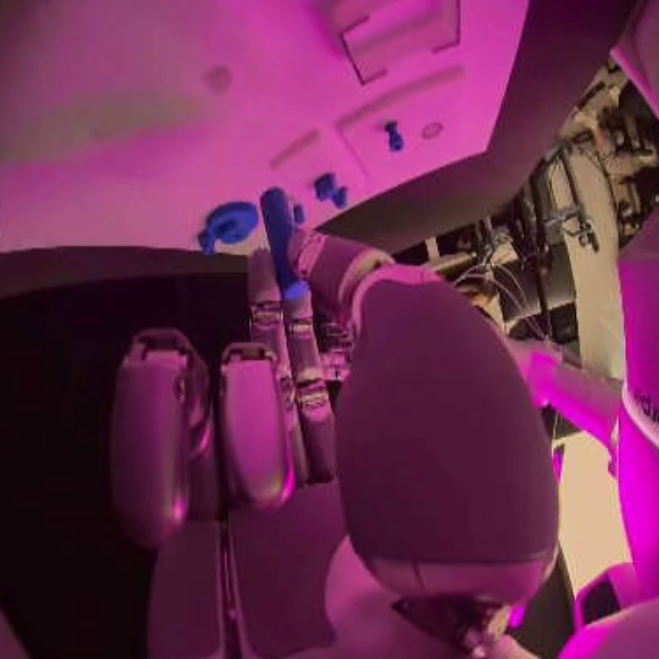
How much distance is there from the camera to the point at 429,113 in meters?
0.17

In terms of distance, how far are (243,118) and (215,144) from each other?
0.03 meters

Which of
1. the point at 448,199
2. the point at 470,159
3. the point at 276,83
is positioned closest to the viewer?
the point at 276,83

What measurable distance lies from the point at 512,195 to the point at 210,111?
646 mm

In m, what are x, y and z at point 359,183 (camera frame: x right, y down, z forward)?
(0.035, -0.147, 0.273)

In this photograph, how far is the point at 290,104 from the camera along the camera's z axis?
0.14 metres

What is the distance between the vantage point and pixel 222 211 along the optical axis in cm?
22.8

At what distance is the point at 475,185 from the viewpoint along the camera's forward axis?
361 millimetres

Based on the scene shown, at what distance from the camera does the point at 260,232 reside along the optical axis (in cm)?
31.6

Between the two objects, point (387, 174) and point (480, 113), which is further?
point (387, 174)

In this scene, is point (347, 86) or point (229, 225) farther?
point (229, 225)

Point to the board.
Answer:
(162,79)

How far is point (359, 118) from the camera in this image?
16.8cm

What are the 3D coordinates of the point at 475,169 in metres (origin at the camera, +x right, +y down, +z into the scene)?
(0.231, -0.211, 0.304)

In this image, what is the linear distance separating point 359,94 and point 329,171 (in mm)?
86

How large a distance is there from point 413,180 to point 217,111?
27.2 centimetres

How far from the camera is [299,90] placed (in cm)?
13.3

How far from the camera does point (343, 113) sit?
163mm
